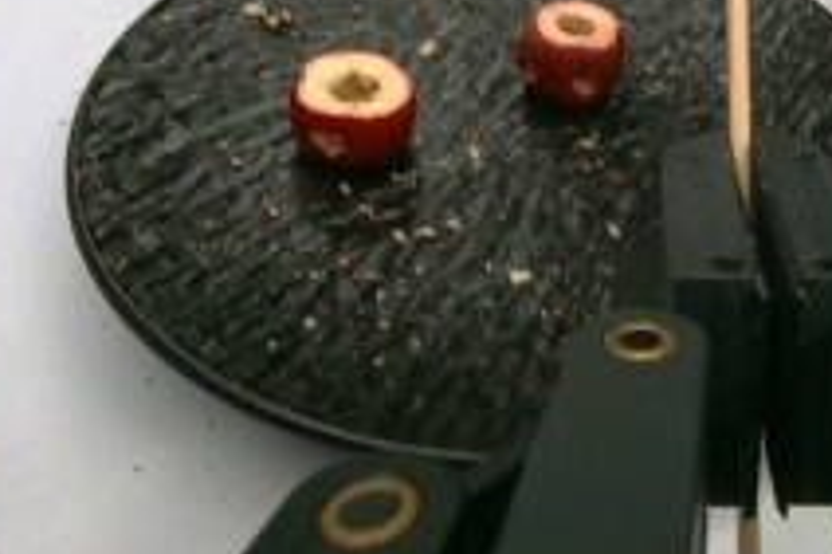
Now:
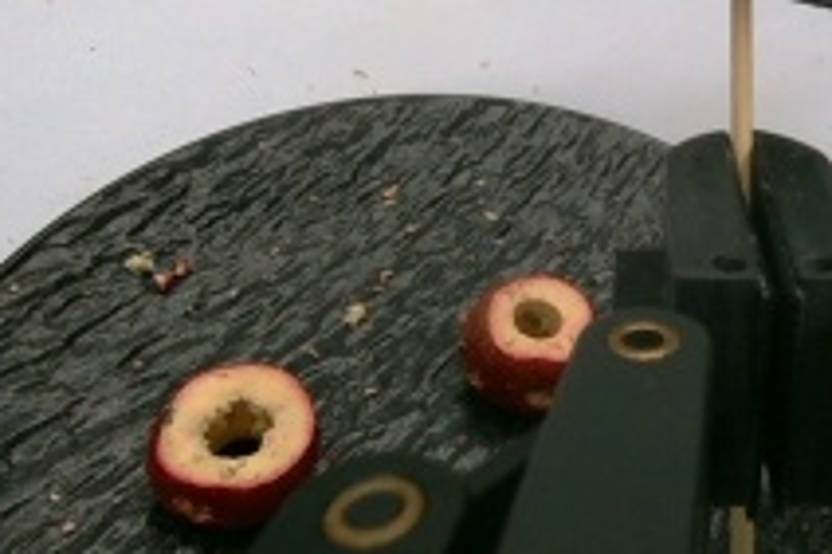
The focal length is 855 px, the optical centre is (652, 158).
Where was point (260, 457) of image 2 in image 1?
[374, 102]
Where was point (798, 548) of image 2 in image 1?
hidden
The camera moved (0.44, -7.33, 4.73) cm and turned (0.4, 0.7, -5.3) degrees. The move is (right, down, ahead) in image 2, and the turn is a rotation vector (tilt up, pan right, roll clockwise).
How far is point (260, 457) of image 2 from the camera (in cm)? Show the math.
Same point in image 1: (374, 102)
Lens distortion: small
With the camera's turn undone = (374, 102) rotated by (-0.4, -0.7, 5.3) degrees = (369, 82)
Shift in y = 82 - 457 = -375 px
Pixels from centre = 82 - 158 = -76 px
Depth = (focal length × move down - pixels from centre × move ahead) / shift = (855 × (-7.33) - (-76) × 4.73) / (-375) = (-6267.15 - (-359.48)) / (-375) = -5907.67 / (-375) = 15.8 cm
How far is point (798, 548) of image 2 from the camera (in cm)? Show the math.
Same point in image 1: hidden, so can't triangulate
Depth by eye ≈ 18.0 cm
